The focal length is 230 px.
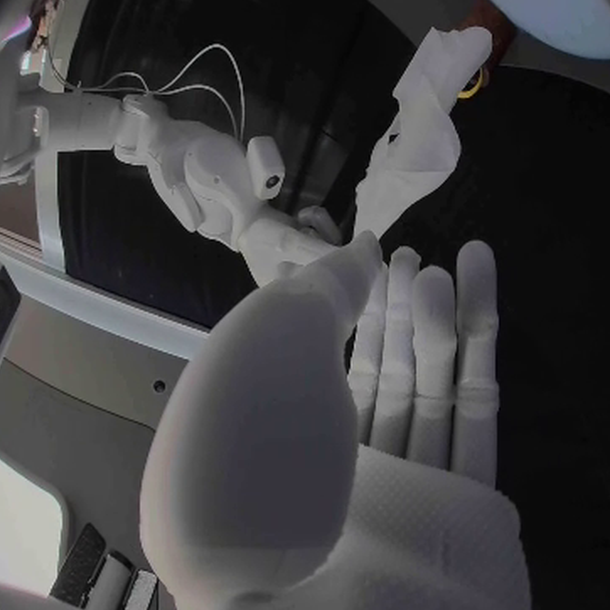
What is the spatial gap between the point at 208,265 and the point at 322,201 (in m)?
0.714

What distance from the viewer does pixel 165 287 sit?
1.325 m

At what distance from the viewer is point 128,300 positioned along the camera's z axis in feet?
4.341

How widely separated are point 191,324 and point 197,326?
1.90 inches

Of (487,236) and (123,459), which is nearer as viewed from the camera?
(487,236)

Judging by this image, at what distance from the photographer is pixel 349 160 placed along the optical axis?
108.1 cm

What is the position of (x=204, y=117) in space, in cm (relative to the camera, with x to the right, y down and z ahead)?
(-46.8, -70.4, 89.7)

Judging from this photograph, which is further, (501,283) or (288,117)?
(288,117)

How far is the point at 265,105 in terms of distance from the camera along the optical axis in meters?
0.910

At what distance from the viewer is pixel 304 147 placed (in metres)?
1.037

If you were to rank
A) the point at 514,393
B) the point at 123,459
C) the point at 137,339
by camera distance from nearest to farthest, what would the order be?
the point at 514,393 < the point at 123,459 < the point at 137,339

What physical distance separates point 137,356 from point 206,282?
1.869ft

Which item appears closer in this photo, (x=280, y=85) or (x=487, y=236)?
(x=487, y=236)

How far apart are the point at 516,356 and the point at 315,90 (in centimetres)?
110.6

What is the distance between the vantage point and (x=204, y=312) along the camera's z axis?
146.8cm

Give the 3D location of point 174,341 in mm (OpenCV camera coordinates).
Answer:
(-845, 169, 1347)

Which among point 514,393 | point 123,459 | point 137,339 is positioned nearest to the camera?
point 514,393

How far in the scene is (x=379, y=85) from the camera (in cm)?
86.0

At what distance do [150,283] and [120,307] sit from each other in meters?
0.281

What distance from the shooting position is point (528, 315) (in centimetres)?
40.3

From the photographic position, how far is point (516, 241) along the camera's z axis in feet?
1.468

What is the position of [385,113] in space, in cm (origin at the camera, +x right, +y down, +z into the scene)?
(36.6, -74.8, 93.7)

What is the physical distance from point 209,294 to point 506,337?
148.1 centimetres
